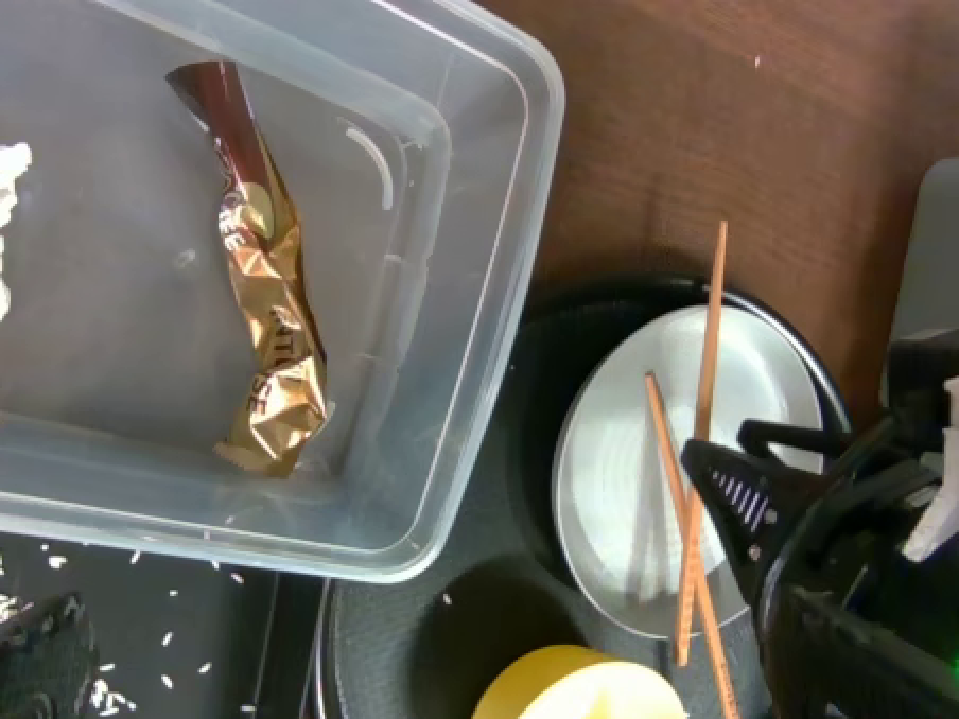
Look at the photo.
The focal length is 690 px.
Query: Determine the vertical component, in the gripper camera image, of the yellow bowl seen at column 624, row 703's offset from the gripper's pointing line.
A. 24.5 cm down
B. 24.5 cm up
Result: A.
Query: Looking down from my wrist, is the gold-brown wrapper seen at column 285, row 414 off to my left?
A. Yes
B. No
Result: A.
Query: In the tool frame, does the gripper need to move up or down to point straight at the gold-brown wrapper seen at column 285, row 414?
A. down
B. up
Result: A.
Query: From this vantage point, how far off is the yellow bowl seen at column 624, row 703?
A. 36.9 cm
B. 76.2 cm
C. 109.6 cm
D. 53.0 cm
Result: A.
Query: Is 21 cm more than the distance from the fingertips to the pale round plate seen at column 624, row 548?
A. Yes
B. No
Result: B.
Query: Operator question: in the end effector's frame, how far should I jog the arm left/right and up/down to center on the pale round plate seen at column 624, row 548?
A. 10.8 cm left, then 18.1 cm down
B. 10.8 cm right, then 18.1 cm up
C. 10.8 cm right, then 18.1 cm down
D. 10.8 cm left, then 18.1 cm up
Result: C.
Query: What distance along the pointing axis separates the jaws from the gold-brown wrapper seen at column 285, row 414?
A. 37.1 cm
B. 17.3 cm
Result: B.
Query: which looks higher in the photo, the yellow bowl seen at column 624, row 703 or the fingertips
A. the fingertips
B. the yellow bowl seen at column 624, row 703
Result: A.
